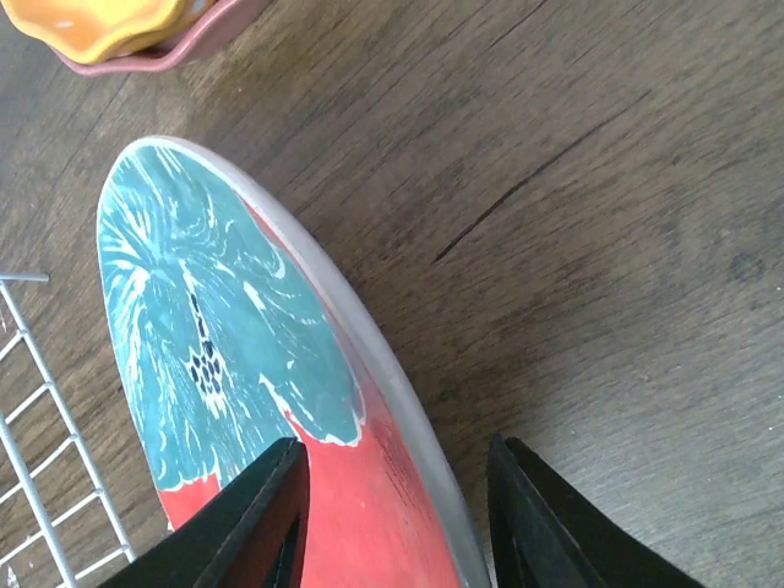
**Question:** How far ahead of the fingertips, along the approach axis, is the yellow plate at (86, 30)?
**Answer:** 14.2 cm.

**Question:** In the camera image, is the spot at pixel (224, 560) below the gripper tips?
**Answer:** Yes.

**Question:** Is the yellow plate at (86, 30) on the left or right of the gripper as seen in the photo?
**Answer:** Left.

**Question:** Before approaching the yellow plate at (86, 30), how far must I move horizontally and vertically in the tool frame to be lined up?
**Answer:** Left 12.4 cm, up 8.7 cm.

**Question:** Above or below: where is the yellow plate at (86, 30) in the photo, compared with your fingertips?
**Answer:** Above.

